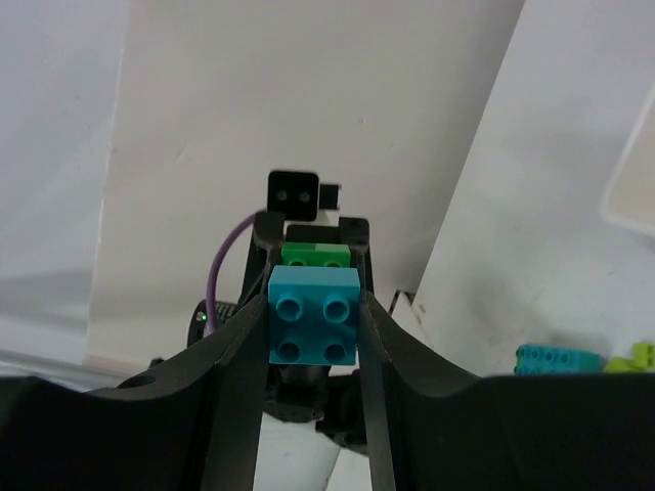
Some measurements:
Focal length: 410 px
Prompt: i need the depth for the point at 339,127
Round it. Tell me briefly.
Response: Close to 66 centimetres.

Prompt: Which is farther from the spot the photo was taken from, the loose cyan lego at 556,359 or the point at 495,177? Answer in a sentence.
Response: The point at 495,177 is deeper.

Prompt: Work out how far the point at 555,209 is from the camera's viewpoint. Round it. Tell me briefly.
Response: 39 centimetres from the camera.

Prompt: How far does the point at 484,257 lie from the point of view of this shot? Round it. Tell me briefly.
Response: Approximately 50 centimetres.

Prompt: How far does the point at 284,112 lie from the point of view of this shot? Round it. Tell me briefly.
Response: Close to 65 centimetres.

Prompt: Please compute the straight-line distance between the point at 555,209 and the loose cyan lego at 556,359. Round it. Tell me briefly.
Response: 16 centimetres

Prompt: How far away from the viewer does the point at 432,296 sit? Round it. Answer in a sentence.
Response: The camera is 63 centimetres from the point at 432,296.

